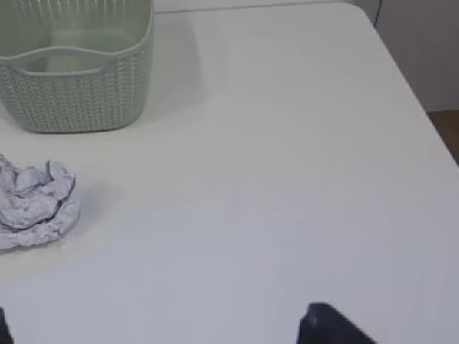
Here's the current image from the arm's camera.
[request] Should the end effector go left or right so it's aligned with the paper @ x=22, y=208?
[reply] left
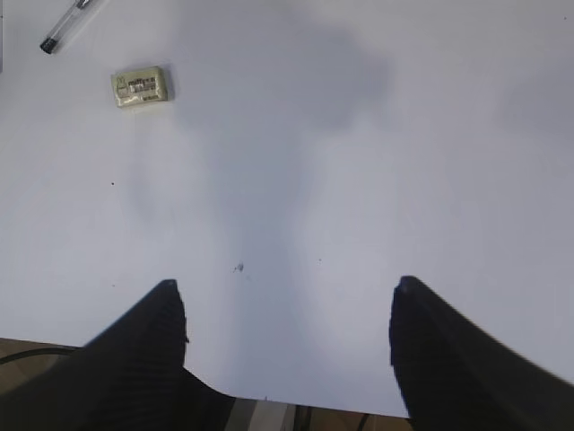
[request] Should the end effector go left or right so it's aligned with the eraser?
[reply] left
